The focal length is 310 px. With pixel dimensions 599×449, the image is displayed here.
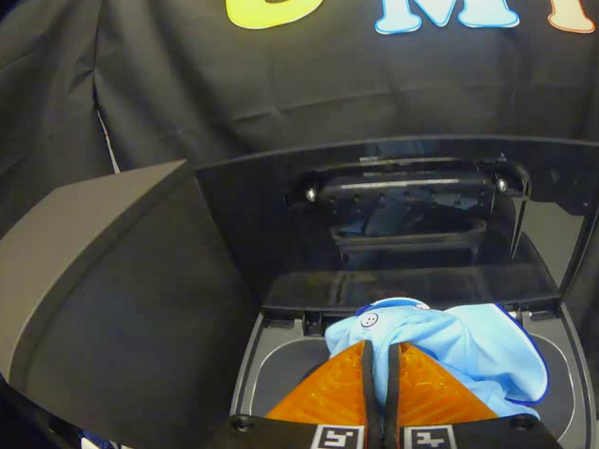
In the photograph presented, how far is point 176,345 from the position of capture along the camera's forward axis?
25.8cm

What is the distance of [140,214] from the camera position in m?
0.245

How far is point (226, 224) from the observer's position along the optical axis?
313mm

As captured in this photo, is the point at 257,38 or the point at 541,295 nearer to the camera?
the point at 541,295

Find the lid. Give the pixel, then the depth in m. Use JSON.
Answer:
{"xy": [402, 223], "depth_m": 0.241}

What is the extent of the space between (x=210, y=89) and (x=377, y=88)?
0.461m

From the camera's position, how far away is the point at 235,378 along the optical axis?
320mm

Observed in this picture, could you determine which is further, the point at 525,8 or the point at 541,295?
the point at 525,8

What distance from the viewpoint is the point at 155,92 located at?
2.537 feet

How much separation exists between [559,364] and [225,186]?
15.20 inches

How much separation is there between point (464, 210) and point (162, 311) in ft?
0.921

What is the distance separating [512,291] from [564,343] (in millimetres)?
95

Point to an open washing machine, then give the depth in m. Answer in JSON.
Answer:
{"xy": [577, 407], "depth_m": 0.142}

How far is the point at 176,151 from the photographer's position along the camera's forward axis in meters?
0.878

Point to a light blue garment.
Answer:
[473,345]

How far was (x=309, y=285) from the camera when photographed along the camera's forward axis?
1.069ft

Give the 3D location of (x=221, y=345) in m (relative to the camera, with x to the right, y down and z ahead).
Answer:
(-0.097, 0.152, 0.318)

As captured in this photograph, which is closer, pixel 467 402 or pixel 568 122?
pixel 467 402

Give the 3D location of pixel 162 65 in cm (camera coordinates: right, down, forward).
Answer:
(-45.1, -51.6, 73.0)

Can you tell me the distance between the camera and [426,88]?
0.620 metres
